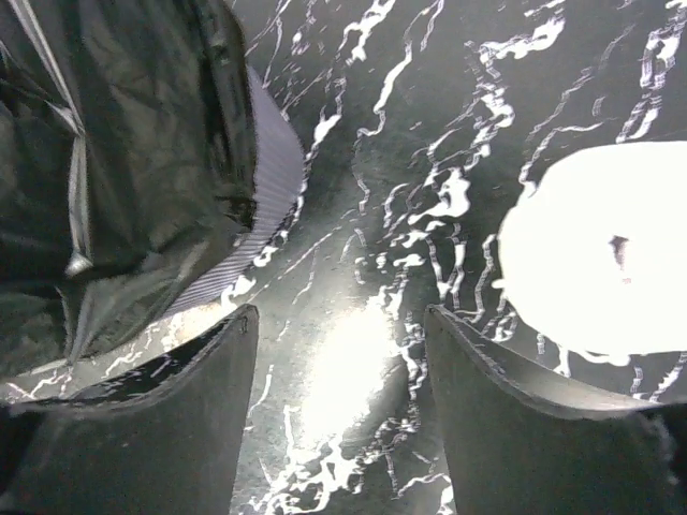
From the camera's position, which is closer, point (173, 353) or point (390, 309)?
point (173, 353)

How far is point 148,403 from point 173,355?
0.102 ft

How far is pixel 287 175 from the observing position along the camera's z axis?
326 mm

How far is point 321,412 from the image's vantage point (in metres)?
0.370

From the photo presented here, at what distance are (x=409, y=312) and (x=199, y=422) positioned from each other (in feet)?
0.923

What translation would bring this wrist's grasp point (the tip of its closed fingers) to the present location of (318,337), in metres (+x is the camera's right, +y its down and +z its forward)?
(-0.024, 0.047, 0.220)

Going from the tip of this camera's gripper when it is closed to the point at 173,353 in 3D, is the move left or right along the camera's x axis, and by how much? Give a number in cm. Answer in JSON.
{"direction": "left", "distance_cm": 3.9}

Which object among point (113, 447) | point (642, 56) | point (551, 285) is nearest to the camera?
point (113, 447)

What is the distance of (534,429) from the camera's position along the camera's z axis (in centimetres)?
6.5

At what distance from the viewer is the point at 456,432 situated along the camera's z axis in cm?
10.9

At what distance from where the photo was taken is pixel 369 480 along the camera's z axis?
364mm

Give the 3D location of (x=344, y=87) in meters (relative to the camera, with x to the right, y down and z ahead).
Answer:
(-0.003, -0.151, 0.362)

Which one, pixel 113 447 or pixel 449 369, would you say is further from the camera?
pixel 449 369

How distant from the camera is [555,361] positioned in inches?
13.37

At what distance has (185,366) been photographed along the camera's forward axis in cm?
9.0

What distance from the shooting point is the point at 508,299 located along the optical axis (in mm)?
344

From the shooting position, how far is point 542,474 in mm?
64

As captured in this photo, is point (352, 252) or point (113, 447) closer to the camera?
point (113, 447)

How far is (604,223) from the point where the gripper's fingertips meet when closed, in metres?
0.183

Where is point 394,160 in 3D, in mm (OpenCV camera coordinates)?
(40, -86, 357)

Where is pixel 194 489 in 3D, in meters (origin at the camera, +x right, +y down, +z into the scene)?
(-0.032, 0.048, 0.087)

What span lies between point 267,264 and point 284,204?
0.058 m

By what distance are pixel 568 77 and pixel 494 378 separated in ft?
1.111

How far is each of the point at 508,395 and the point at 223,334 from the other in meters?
0.071

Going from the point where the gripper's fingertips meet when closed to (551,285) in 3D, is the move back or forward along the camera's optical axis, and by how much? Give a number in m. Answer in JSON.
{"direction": "forward", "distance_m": 0.108}

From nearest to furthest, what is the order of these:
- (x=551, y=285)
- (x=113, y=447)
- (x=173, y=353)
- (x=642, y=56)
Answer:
(x=113, y=447)
(x=173, y=353)
(x=551, y=285)
(x=642, y=56)

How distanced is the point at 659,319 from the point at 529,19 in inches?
9.91
